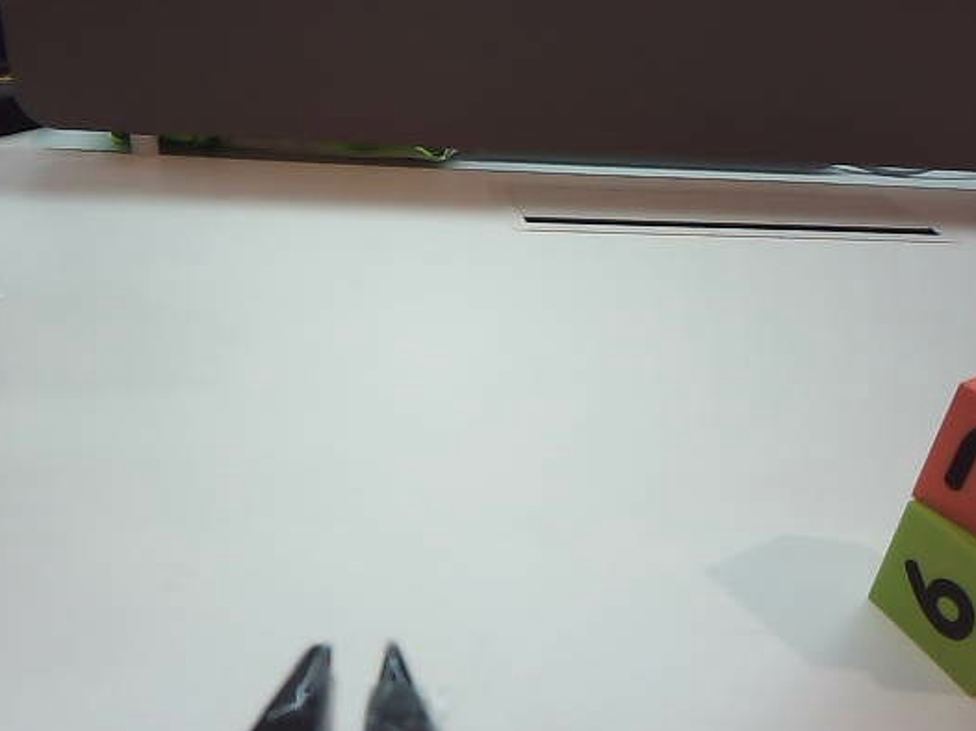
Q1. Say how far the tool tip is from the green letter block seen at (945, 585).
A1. 0.289 metres

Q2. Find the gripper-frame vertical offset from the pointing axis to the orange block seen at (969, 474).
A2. down by 0.105 metres

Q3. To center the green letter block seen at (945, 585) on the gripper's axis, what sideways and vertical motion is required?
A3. right by 0.190 metres / down by 0.145 metres

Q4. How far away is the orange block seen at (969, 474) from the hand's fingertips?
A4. 0.281 metres

